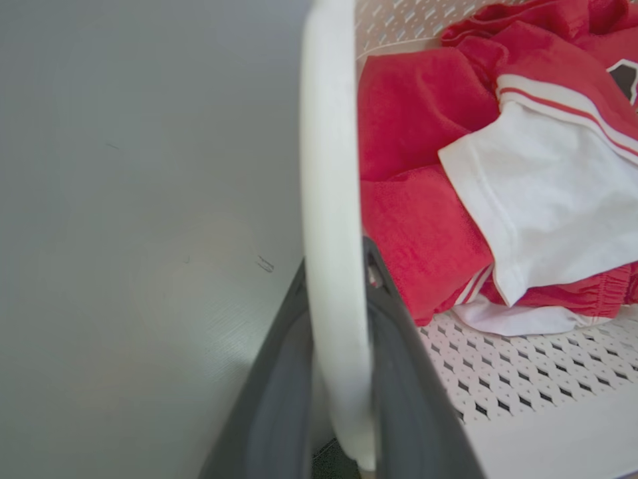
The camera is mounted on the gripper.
Could you figure out which of the surface at (574, 257) and the surface at (577, 86) is farther away?
The surface at (574, 257), it's more distant.
How far does the surface at (587, 57) lie from the point of view of this shot? Roughly is fine.
Roughly 145 millimetres from the viewpoint.
What's the depth of the surface at (599, 217) in this frame? Roughly is fine.
157 millimetres or so.
Along the viewing direction, how far away is the surface at (574, 229)? Roughly is fine.
That's 158 millimetres.
Are the camera and the surface at (617, 70) separated by more than 100 millimetres? True or false?
true
please estimate depth for the surface at (550, 241)
Roughly is fine.
The surface at (550, 241) sits about 160 millimetres away.
For the log: distance between the surface at (574, 229) and the surface at (574, 257)? Roughly is fine.
About 17 millimetres apart.
